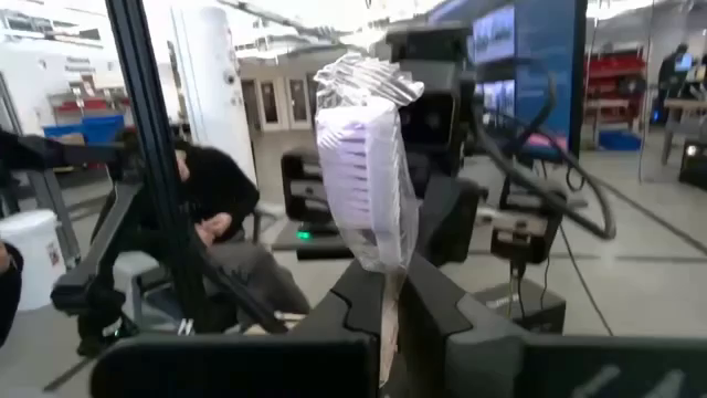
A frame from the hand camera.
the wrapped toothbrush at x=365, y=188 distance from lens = 0.08 metres
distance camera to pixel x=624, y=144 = 5.01 metres
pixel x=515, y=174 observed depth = 0.22 metres
